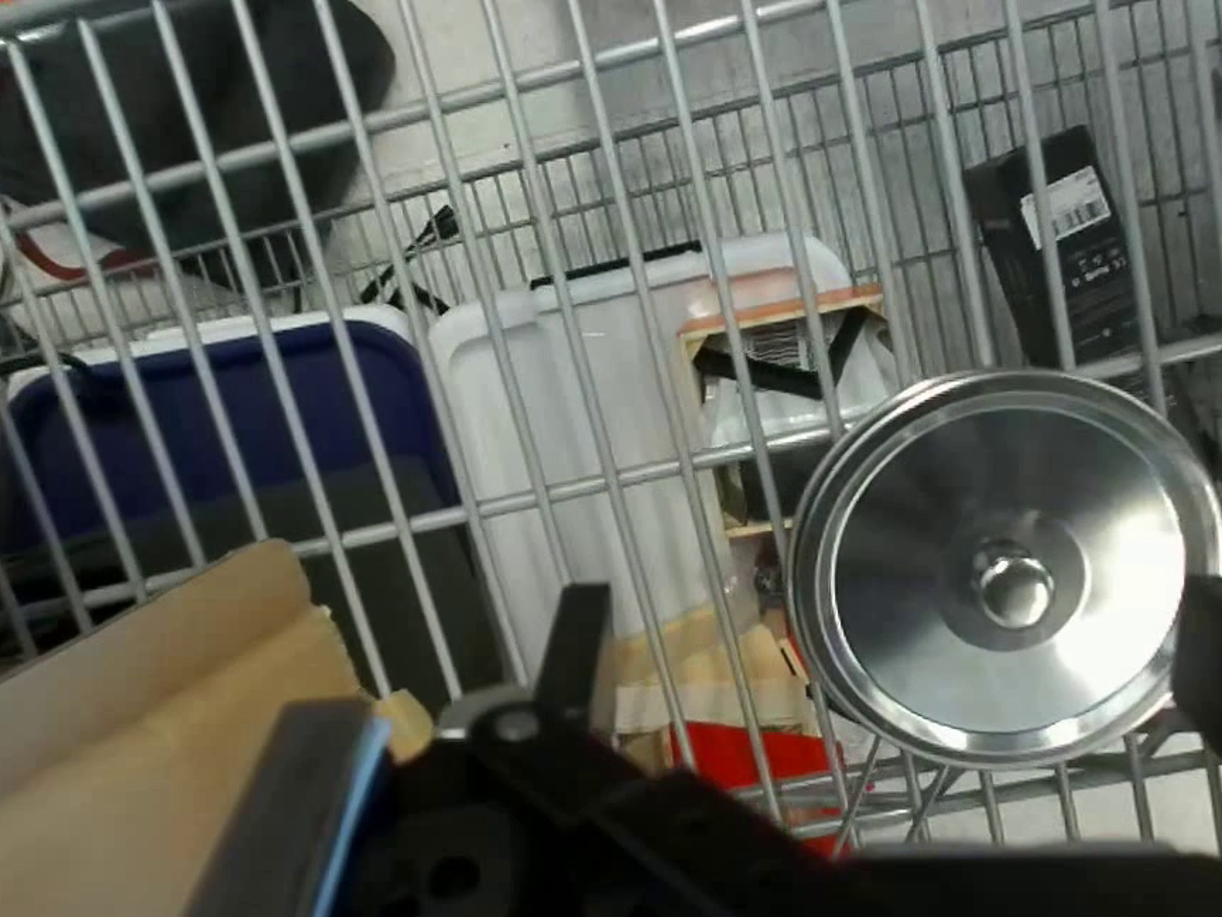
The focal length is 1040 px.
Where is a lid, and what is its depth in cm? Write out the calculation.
Pixel: (1012, 513)
Opposite edges: (912, 750), (1085, 378)
Apparent size = sqrt((1085 - 912)^2 + (750 - 378)^2) = 410 px
Real size ≈ 10.6 cm
Distance = focal length * real size / apparent size = 1040 * 10.6 / 410 = 26.9 cm
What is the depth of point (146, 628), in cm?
23.8
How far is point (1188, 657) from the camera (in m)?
0.158
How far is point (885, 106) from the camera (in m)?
0.837
